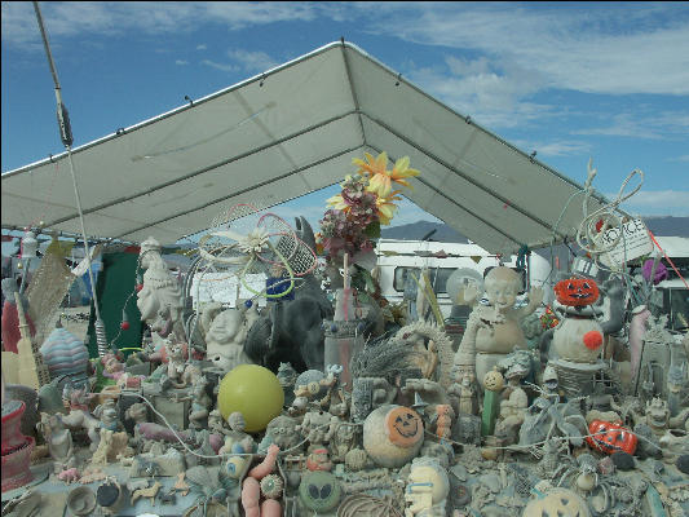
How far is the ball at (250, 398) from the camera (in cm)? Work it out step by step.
Edge pixels: (250, 363), (251, 433)
Actual size ~ 11.9 cm
Size in the image = sqrt((251 - 250)**2 + (433 - 363)**2) = 70 px
Focal length ~ 800 px
Depth = focal length * actual size / size in the image = 800 * 11.9 / 70 = 136.0 cm
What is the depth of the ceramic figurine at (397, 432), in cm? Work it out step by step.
Edge pixels: (392, 404), (392, 468)
Actual size ~ 10.0 cm
Size in the image = 468 - 404 = 64 px
Depth = focal length * actual size / size in the image = 800 * 10.0 / 64 = 125.0 cm
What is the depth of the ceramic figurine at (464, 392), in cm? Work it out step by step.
Edge pixels: (464, 369), (463, 415)
Actual size ~ 8.3 cm
Size in the image = sqrt((464 - 463)**2 + (415 - 369)**2) = 46 px
Depth = focal length * actual size / size in the image = 800 * 8.3 / 46 = 144.3 cm
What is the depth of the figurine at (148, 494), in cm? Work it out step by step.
Edge pixels: (130, 500), (161, 487)
Actual size ~ 4.7 cm
Size in the image = sqrt((161 - 130)**2 + (500 - 487)**2) = 34 px
Depth = focal length * actual size / size in the image = 800 * 4.7 / 34 = 110.6 cm
